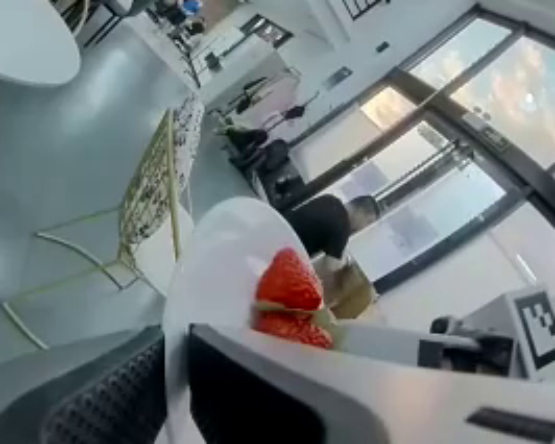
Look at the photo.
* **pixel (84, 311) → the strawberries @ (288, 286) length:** 118 centimeters.
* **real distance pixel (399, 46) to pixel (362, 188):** 246 centimeters.
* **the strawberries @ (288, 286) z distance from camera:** 16 centimeters.
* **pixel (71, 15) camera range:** 153 centimeters.
